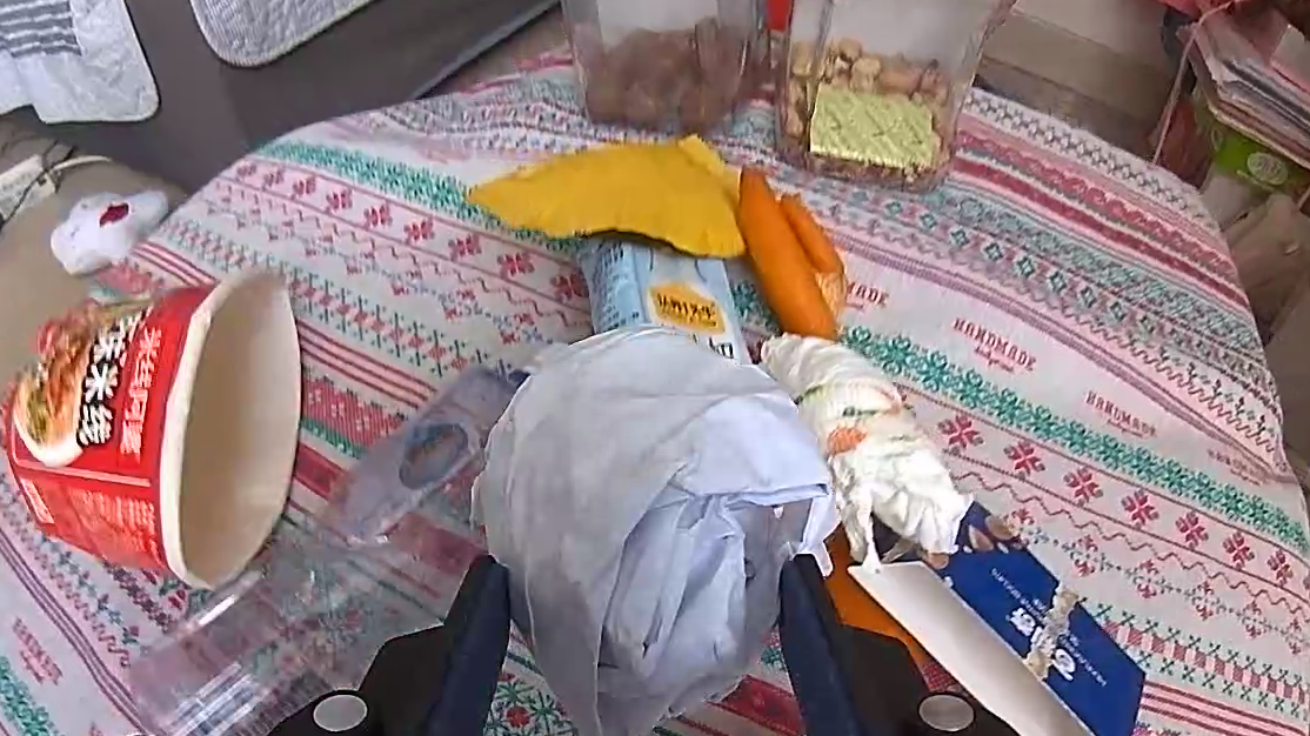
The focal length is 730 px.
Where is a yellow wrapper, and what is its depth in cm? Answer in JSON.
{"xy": [625, 194], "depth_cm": 25.2}
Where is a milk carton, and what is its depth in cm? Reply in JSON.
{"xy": [660, 300], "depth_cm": 23.5}
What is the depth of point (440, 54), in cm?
79.9
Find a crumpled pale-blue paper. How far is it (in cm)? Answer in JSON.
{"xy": [648, 476], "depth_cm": 11.4}
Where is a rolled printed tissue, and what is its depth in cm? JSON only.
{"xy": [871, 441], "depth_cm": 19.7}
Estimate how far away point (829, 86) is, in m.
0.32
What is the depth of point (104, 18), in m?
0.50
